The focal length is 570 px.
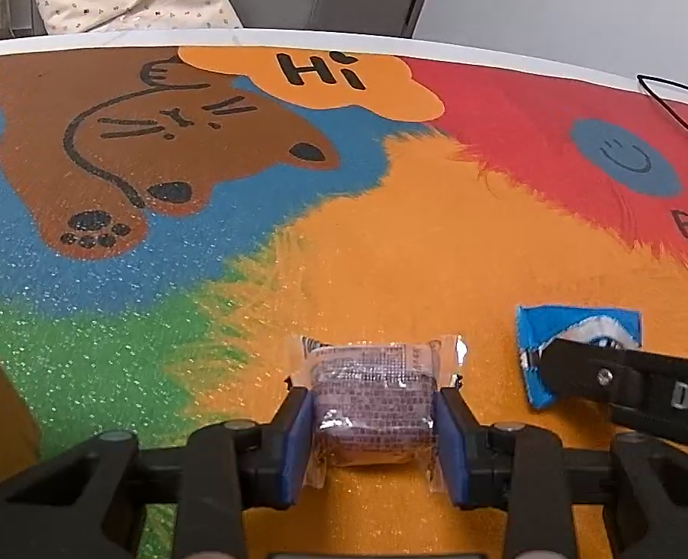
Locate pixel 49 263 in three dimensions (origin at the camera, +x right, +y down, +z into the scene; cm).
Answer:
(-11.3, -0.6, 19.8)

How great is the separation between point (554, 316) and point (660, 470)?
0.125 m

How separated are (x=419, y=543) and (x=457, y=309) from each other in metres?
0.101

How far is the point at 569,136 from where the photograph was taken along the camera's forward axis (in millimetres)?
362

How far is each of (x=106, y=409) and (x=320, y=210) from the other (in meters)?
0.129

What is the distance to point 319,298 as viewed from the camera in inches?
8.52

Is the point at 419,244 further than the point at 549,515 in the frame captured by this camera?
Yes

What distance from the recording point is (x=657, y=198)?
337 mm

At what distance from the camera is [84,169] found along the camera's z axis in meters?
0.237

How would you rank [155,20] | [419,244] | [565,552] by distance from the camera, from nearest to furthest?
[565,552] < [419,244] < [155,20]

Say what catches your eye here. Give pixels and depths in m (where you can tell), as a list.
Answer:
- desk [535, 229]: 0.278 m
- clear-wrapped cake [372, 393]

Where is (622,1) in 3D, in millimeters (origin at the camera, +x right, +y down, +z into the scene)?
(588, -595, 1003)

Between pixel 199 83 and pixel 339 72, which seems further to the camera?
pixel 339 72

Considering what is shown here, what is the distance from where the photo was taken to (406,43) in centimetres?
40.8

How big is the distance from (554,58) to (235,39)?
111.8cm

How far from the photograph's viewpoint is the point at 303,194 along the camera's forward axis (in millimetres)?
256

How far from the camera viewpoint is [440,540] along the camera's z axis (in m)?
0.160

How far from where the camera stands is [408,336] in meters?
0.213
